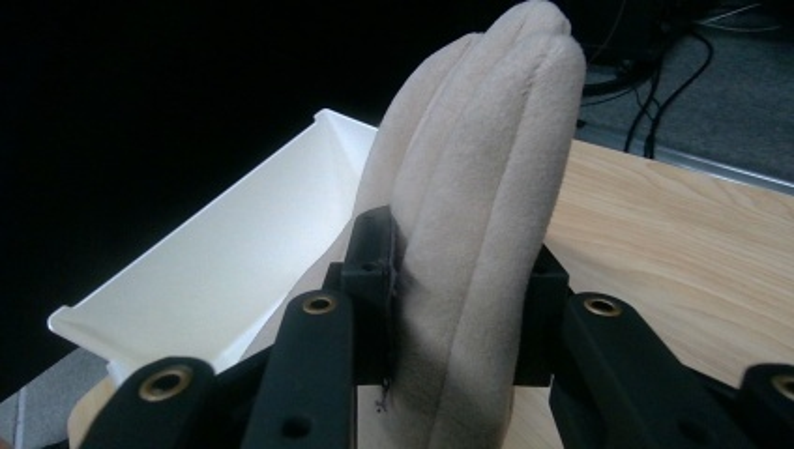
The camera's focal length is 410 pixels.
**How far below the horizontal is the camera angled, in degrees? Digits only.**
43

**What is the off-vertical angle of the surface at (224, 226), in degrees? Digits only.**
1

